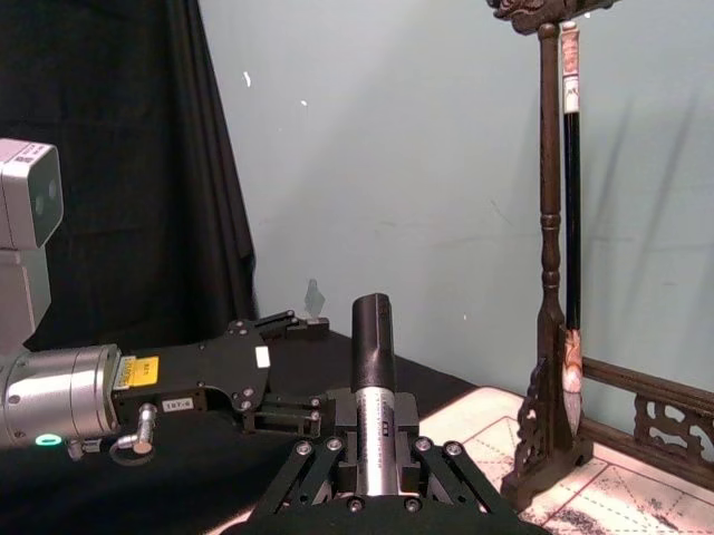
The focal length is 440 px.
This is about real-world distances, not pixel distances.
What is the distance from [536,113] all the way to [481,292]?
188mm

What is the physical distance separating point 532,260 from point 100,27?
79.8cm

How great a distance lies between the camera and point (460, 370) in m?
0.520

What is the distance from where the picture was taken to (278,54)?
26.99 inches

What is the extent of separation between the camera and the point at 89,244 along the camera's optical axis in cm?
74.9

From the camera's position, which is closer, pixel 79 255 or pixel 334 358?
pixel 334 358

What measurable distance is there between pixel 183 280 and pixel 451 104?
0.623m

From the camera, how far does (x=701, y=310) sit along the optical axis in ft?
1.049

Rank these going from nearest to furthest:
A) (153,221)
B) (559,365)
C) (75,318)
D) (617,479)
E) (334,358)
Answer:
(559,365) → (617,479) → (334,358) → (75,318) → (153,221)

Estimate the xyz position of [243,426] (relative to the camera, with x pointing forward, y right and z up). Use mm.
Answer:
(263, -66, -95)

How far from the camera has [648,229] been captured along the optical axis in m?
0.337

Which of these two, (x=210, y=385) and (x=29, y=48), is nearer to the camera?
(x=210, y=385)

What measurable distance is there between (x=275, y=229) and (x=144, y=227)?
0.241 meters

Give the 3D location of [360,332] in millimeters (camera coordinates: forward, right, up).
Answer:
(174, 3, -26)

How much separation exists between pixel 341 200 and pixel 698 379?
1.489ft

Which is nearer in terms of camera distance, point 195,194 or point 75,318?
point 75,318

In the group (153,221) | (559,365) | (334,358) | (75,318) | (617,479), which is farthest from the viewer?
(153,221)

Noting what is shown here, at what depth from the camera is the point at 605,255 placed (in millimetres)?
366

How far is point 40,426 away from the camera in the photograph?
248 millimetres

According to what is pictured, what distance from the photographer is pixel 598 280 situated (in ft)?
1.226

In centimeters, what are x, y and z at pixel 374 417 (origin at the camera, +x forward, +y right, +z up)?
(15.3, 0.7, -5.2)

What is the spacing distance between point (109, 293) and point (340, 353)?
0.444 metres

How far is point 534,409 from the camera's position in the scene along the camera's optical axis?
12.33 inches
